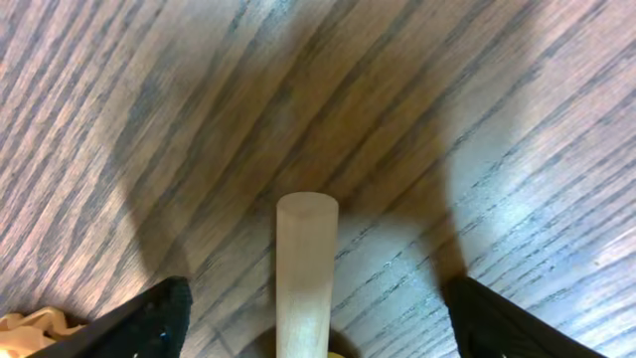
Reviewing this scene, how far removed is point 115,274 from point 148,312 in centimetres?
3.6

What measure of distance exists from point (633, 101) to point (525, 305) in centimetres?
6.2

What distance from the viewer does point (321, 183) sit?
0.086 metres

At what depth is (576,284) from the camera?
0.094 metres

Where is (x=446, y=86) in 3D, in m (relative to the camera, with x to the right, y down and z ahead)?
(0.031, -0.021, 0.075)

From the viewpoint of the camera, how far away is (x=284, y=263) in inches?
3.35

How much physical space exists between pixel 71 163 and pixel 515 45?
116 millimetres

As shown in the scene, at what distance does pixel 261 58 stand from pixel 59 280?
9.9 centimetres

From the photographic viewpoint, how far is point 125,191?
3.55 inches

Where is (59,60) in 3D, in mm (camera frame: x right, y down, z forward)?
(-62, -29, 78)

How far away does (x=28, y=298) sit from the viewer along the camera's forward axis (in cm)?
10.8

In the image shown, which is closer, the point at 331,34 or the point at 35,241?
the point at 331,34

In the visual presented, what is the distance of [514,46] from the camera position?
71 millimetres

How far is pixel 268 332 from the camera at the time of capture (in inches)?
4.24

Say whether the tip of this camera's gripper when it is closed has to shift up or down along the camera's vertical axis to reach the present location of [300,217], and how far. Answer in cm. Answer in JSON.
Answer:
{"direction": "up", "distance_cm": 2.5}

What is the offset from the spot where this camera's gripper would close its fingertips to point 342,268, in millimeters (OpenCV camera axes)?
(8, -8, 1)

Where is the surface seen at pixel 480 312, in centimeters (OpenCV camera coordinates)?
(3.9, 3.2, 7.5)

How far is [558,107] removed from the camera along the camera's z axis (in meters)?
0.075

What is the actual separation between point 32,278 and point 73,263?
1.8cm

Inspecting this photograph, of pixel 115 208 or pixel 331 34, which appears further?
pixel 115 208

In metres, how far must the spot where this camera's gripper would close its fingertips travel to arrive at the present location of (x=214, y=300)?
0.034

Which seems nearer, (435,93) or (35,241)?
(435,93)

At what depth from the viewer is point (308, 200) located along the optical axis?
0.085 meters

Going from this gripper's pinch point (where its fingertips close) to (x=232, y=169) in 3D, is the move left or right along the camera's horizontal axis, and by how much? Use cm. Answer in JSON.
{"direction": "left", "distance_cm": 2.2}

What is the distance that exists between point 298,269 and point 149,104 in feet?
0.185
